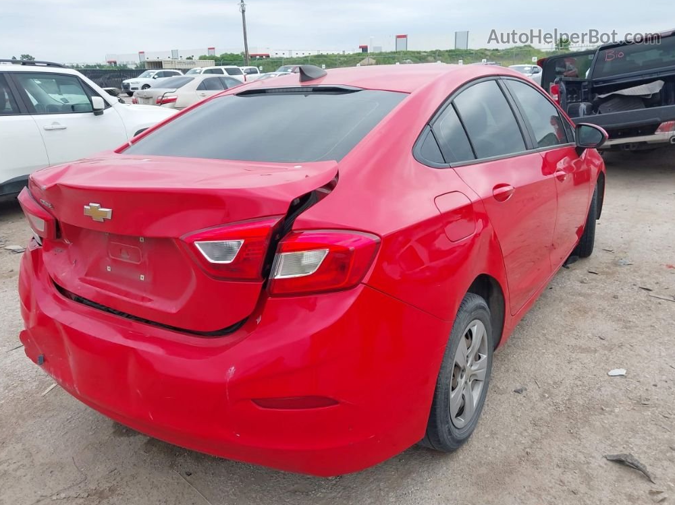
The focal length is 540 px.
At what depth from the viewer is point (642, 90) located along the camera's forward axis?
813 centimetres

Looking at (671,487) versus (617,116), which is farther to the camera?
(617,116)

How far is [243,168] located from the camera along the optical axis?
1.89 m

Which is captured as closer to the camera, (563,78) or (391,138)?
(391,138)

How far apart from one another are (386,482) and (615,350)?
1.72 meters

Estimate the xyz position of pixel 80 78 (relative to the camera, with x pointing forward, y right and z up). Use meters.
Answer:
(7.00, -3.34, 2.26)

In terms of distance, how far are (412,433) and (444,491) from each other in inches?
15.7

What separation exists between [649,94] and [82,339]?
866 centimetres

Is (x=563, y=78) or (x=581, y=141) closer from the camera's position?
(x=581, y=141)

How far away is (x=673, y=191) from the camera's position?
22.4 feet

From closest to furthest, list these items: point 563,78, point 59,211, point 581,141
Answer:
point 59,211 < point 581,141 < point 563,78

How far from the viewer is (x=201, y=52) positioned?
78290 millimetres

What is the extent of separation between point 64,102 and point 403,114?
19.8 feet

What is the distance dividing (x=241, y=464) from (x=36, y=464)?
901 millimetres

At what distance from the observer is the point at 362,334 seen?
161cm

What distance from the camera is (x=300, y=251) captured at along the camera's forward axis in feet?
5.21

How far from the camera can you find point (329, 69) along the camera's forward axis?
287 cm

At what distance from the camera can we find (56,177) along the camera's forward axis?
6.66 feet

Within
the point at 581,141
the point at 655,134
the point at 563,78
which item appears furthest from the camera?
the point at 563,78

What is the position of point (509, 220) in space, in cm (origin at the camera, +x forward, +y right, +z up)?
(246, 79, 15)

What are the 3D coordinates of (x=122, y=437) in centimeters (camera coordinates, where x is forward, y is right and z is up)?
(247, -99, -86)

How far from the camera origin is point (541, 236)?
2942 mm

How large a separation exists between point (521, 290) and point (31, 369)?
2768mm
